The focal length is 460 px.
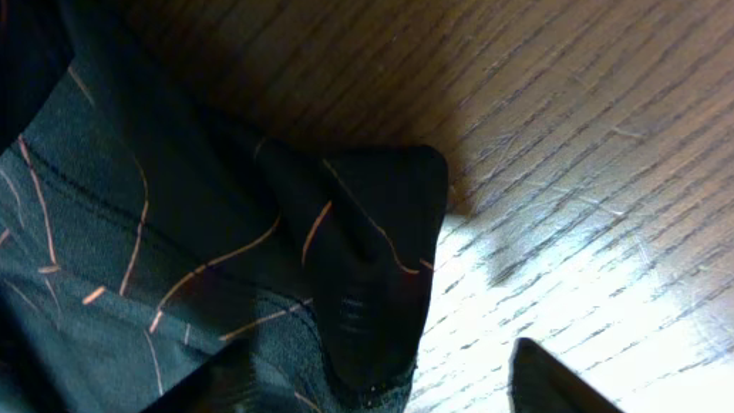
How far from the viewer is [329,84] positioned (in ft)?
0.317

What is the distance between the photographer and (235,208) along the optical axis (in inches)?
3.43

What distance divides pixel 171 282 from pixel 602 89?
9.6cm

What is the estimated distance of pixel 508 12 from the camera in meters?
0.088

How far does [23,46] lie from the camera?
78 millimetres

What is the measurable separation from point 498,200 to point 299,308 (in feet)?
0.161

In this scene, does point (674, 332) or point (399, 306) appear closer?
point (399, 306)

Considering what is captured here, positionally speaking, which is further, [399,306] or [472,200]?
[472,200]

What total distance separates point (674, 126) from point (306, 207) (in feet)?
0.253

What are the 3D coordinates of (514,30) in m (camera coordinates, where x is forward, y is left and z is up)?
(0.089, -0.029, 0.034)

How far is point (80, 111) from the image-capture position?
84 millimetres

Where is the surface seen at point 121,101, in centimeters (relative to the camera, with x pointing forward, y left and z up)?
(8.4, 4.4, 1.9)

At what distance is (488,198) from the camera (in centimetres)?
10.3

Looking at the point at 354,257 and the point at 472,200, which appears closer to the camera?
the point at 354,257

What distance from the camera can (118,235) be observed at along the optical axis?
94mm

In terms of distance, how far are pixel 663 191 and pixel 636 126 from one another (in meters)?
0.017

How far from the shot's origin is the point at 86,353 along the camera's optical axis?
115 mm

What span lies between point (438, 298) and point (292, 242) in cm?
4.5

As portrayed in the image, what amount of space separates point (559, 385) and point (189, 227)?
72mm

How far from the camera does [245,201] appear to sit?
86 mm

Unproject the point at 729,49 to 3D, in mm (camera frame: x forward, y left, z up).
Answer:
(86, -70, 30)
